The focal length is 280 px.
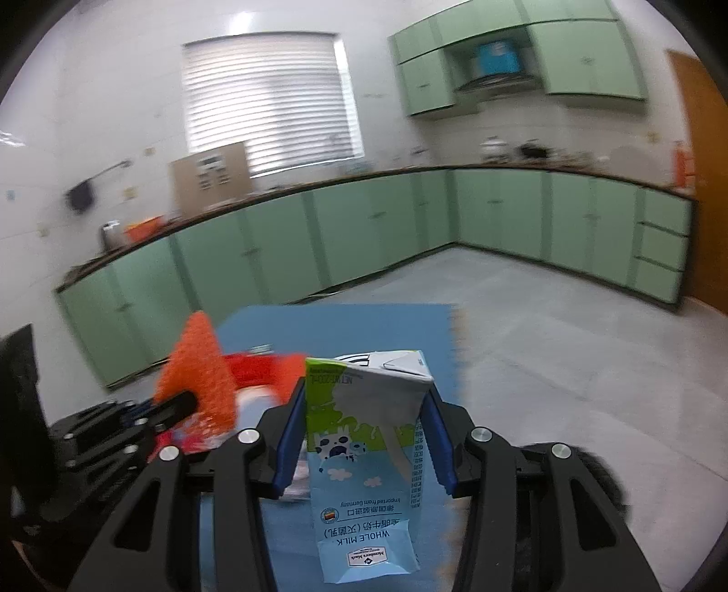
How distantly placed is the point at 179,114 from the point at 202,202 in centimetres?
85.0

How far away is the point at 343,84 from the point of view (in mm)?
1933

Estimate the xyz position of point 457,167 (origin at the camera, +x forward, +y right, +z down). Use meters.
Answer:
(2.120, 0.815, -1.242)

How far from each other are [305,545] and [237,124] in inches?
93.45

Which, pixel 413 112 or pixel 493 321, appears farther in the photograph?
pixel 413 112

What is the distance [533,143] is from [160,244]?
8.597 feet

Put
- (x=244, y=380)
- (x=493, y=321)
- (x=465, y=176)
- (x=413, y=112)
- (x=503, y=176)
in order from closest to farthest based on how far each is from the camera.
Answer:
(x=244, y=380)
(x=493, y=321)
(x=503, y=176)
(x=465, y=176)
(x=413, y=112)

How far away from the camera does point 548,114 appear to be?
155.8cm

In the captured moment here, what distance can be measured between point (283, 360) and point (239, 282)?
4.640 feet

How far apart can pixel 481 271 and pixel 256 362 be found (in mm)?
1941

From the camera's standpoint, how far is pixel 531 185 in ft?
5.347

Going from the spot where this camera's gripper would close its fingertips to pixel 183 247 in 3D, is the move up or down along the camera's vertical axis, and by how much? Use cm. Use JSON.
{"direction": "up", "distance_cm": 39.4}

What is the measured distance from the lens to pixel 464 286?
175.2 centimetres

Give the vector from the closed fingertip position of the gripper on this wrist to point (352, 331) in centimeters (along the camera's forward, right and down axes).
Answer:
(39.3, -2.3, 0.3)

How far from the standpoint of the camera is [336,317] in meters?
0.583

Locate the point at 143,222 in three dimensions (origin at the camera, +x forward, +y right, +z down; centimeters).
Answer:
(110.3, -119.4, -47.1)

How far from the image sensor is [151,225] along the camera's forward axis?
3.770 feet

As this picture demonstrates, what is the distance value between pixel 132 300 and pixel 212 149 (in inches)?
41.39

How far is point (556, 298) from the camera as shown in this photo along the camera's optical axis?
4.682 feet

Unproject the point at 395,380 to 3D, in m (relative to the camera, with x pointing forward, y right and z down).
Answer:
(0.098, 0.011, 0.025)

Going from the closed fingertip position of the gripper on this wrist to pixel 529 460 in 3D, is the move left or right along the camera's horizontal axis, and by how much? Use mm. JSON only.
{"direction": "right", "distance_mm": 47}

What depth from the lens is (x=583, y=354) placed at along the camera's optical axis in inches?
38.31

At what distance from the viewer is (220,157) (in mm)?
1424

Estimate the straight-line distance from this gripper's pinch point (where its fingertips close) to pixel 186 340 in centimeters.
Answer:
14.2

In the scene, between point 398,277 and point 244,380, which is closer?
point 244,380

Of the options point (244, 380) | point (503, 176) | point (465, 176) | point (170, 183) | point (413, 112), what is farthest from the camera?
point (413, 112)
